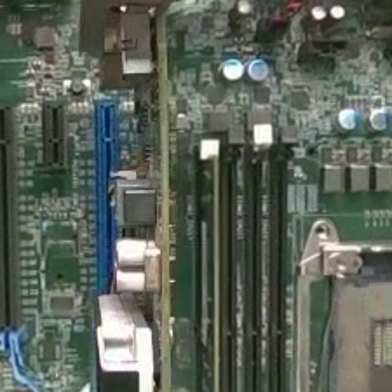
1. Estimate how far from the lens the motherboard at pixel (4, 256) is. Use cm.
around 27.0 cm
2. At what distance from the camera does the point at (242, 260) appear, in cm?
around 28.5 cm
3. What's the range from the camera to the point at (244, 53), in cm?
around 28.4 cm
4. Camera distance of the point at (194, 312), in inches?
around 11.2 in
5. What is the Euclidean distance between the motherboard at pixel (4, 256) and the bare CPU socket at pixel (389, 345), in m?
around 0.163 m
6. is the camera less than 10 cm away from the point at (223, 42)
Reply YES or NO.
NO
